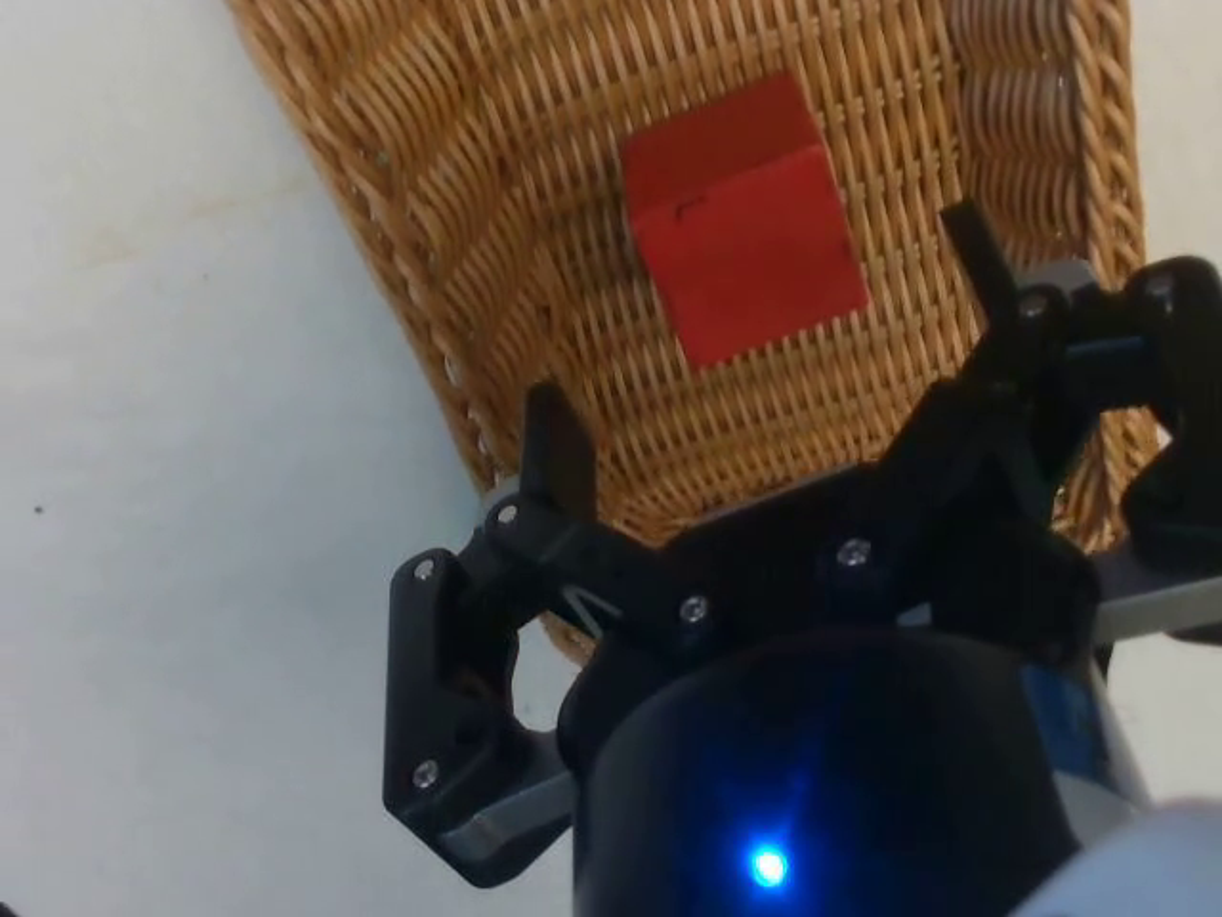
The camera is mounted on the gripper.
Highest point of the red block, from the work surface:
70 mm
